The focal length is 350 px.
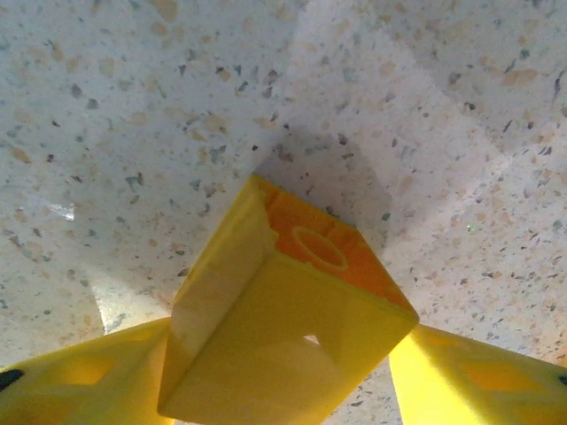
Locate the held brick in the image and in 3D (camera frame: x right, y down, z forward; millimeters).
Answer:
[267,344], at (-3, 25, 64)

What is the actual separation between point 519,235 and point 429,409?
58 millimetres

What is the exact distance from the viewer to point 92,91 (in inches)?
2.50

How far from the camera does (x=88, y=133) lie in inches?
2.62

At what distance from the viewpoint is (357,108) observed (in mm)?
73

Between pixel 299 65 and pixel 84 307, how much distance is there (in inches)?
3.00

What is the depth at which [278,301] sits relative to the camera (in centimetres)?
5.9

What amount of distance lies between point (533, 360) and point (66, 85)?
0.10 meters

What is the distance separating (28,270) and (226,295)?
0.05 m

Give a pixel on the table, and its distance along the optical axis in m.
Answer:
(133,89), 0.064 m

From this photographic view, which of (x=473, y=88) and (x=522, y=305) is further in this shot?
(x=522, y=305)

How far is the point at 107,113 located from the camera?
0.07m

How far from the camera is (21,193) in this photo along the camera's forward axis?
2.74 inches

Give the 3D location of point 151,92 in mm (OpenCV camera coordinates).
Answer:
(-25, -23, 65)

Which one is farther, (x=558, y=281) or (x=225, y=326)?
(x=558, y=281)

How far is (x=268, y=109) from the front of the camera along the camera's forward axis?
70mm

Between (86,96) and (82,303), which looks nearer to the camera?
(86,96)

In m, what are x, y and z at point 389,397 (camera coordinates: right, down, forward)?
(0.038, 0.066, 0.123)

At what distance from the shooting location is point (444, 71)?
7.2cm
